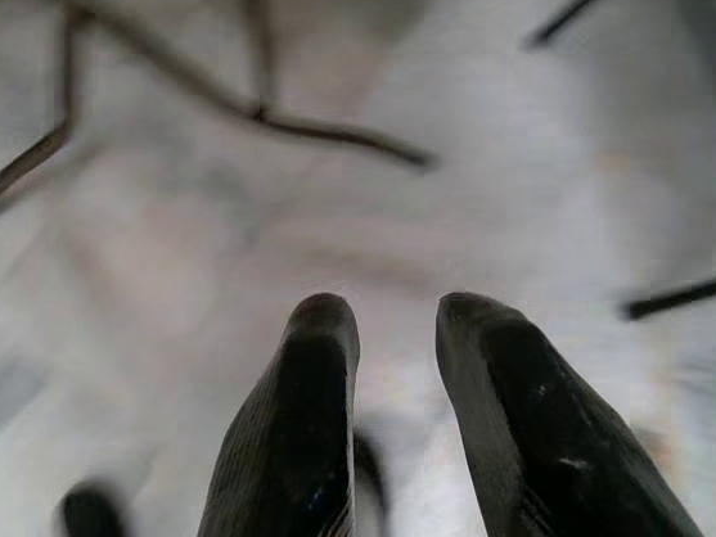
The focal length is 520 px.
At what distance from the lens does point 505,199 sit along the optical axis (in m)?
0.765

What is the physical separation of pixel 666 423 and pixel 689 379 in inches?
3.04

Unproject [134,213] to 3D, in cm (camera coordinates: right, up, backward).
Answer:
(-33.0, 8.0, -75.2)

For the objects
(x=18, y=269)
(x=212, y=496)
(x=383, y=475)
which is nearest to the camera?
(x=212, y=496)

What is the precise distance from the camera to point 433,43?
2.669ft

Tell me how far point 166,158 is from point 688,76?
81.2cm

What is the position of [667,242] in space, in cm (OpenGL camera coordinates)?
(45.6, 3.9, -77.7)

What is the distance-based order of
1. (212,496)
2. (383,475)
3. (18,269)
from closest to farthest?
1. (212,496)
2. (383,475)
3. (18,269)

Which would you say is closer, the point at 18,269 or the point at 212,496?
the point at 212,496

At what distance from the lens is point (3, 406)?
0.663 meters

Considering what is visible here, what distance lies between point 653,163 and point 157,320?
0.766 meters

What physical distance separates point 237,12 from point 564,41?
522mm

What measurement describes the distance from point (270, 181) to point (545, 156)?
0.412 meters

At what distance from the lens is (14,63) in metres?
0.815

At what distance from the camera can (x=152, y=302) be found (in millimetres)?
716

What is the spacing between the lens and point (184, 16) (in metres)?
0.830

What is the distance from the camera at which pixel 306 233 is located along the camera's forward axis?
0.739m

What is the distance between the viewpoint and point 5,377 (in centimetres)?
68.1

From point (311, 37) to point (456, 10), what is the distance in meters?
0.234

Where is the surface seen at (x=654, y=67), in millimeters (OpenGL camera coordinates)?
(461, 313, -820)

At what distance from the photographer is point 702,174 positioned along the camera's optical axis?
2.619 ft

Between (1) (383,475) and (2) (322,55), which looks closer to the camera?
(1) (383,475)

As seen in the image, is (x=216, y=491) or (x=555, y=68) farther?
(x=555, y=68)
